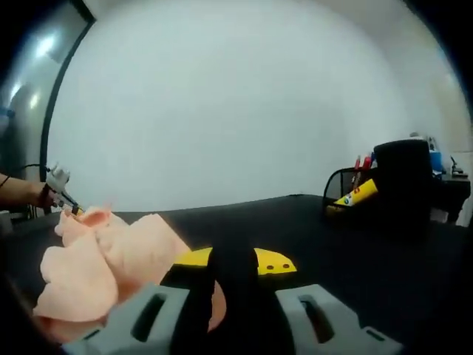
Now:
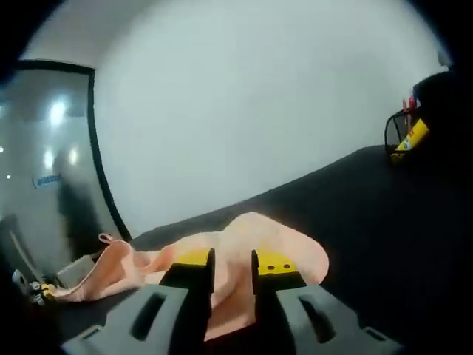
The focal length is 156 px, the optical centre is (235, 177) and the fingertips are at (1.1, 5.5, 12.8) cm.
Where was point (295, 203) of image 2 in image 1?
[203, 226]
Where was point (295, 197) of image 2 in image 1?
[206, 220]
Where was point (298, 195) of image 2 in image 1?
[211, 221]
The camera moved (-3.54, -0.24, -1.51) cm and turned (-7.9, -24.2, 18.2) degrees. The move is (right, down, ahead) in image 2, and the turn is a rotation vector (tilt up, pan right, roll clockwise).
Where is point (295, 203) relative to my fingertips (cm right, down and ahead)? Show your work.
Match in image 1: (203, 226)
Lens distortion: too large to triangulate
Estimated depth ~ 31.5 cm
Right of the camera ~ 13.0 cm
Down from the camera ~ 5.6 cm
From the fingertips = (right, down, depth) - fingertips = (13.0, 5.6, 31.5) - (1.1, 5.5, 12.8) = (11.9, 0.1, 18.7) cm
Between the fingers? no
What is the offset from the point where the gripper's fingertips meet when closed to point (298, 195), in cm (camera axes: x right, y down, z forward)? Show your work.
Match in image 1: (211, 221)
Lens distortion: small
Corrected for the turn = (211, 221) rotated by (7.9, 24.2, -18.2) degrees = (289, 195)
Parallax in x = 289 - 298 = -9 px, too small to triangulate
Estimated depth ~ 34.7 cm
Right of the camera ~ 15.0 cm
Down from the camera ~ 4.2 cm
From the fingertips = (right, down, depth) - fingertips = (15.0, 4.2, 34.7) - (1.1, 5.5, 12.8) = (13.9, -1.3, 21.9) cm
Between the fingers? no
